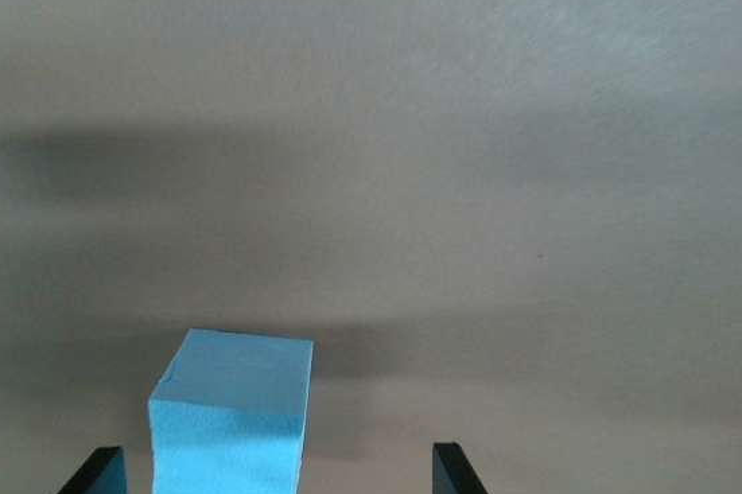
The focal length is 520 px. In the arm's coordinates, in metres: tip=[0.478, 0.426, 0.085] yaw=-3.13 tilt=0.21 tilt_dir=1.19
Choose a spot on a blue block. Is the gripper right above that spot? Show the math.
Blue block: pixel (228, 404)
Going straight down, the gripper lands at: (291, 400)
Error right in the image ≈ -0.022 m
Error up in the image ≈ 0.001 m
Image right, in the arm's axes = (cos(yaw), sin(yaw)) = (cos(-3.13), sin(-3.13)) = (-1.000, -0.012)
Image up, in the arm's axes = (-sin(yaw), cos(yaw)) = (0.012, -1.000)
Move = error right * image right + error up * image up = -0.022 * (-1.000, -0.012) + 0.001 * (0.012, -1.000) = (0.022, -0.001) m
New position = tip + move = (0.478, 0.426) + (0.022, -0.001) = (0.500, 0.425) m
Length of the move = sqrt(0.022^2 + (-0.001)^2) = 0.022 m
Lined up (within 0.02 m)? 0.022 >= 0.02, so no
